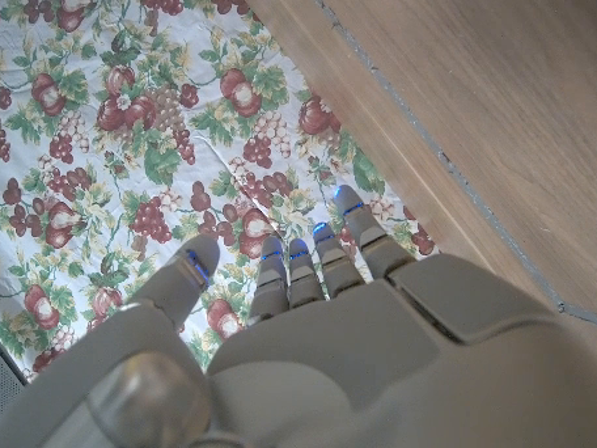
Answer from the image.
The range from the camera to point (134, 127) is 601 mm.
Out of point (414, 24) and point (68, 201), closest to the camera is point (414, 24).
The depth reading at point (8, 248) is 632 mm.
